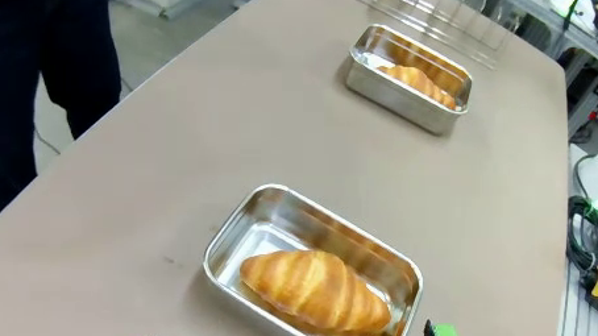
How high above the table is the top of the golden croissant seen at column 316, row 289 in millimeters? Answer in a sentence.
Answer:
It reaches 45 mm.
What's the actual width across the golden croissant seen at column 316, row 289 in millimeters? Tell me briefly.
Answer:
About 68 mm, judging by the image.
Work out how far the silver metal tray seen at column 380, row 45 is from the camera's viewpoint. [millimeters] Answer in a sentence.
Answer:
The silver metal tray seen at column 380, row 45 sits about 706 mm away.
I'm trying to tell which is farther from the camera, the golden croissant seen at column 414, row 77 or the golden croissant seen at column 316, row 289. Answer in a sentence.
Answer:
It would be the golden croissant seen at column 414, row 77.
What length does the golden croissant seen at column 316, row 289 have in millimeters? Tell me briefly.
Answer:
Looks like 143 mm.
